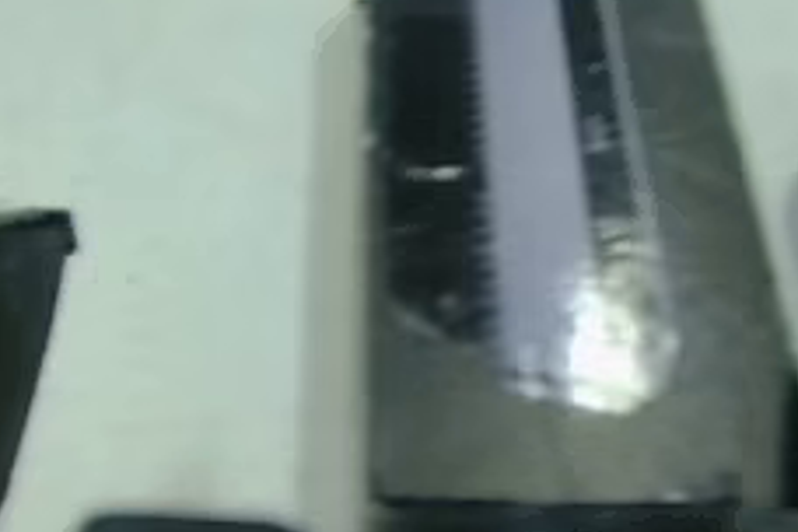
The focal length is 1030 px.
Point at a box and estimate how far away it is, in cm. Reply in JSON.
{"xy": [582, 376], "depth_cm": 12.5}
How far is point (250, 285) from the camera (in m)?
0.17
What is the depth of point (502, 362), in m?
0.12
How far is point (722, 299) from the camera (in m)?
0.13
